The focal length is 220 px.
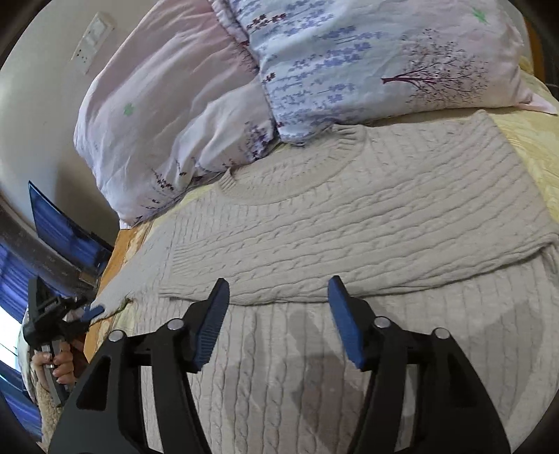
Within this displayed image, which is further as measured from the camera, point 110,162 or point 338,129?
point 110,162

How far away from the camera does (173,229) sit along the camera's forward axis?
1.050 feet

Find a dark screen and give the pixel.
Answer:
(59,224)

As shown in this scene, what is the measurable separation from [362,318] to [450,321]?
7.3cm

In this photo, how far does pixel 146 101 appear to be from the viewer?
0.244 metres

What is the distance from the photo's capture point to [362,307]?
0.283 ft

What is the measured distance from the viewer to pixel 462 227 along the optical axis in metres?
0.114

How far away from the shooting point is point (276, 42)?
184 millimetres

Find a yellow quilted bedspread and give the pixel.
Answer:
(534, 140)

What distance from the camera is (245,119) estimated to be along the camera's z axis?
27.4 cm

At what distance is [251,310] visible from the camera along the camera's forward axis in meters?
0.171

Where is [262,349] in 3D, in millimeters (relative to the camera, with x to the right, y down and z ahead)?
(-12, 93, 145)

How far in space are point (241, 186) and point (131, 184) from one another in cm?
25.3

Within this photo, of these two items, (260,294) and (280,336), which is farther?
(260,294)

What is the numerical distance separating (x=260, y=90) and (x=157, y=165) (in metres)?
0.223

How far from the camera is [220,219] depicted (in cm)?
27.1

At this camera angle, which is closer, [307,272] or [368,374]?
[368,374]

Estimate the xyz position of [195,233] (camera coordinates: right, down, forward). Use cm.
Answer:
(-11.6, 0.8, 28.4)

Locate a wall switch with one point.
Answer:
(92, 38)

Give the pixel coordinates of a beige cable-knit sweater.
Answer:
[349,224]

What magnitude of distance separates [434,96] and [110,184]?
581 mm
